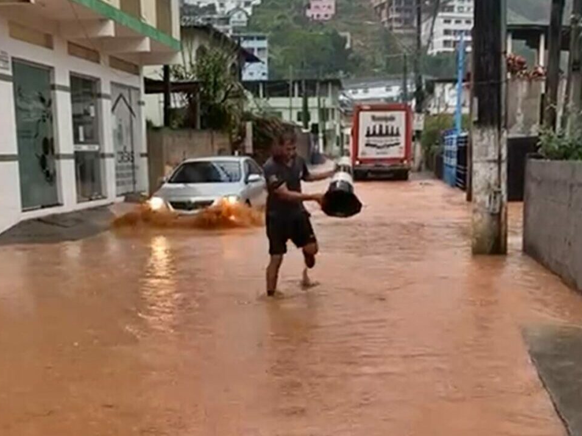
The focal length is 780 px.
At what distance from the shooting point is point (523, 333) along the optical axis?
6.55 meters

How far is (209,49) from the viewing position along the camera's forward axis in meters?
30.6

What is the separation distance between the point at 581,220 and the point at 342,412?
457cm

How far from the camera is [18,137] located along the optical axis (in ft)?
47.7

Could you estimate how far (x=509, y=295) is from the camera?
823 cm

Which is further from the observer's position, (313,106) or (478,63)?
(313,106)

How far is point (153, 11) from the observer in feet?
64.8

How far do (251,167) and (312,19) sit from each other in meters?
6.88

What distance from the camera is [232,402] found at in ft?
16.3

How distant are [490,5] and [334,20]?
44.1 feet

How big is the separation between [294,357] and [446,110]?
139 ft

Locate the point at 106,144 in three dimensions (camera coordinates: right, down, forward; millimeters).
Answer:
(-4435, -1769, 18724)

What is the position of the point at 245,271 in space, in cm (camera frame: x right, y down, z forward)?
(-59, 69, 999)

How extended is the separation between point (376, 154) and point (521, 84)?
31.8ft

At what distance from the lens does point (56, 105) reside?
624 inches

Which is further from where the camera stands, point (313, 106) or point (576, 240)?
point (313, 106)

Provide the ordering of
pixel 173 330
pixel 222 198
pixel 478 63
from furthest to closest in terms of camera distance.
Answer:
pixel 222 198, pixel 478 63, pixel 173 330

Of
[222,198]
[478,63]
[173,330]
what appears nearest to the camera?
[173,330]

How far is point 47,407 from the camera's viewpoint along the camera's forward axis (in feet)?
16.2

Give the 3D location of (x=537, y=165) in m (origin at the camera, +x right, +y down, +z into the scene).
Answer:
(3.39, -0.72, 10.71)

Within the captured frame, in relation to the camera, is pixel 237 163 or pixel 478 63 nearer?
pixel 478 63

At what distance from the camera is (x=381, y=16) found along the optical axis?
869 inches

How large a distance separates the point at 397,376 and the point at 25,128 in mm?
11430
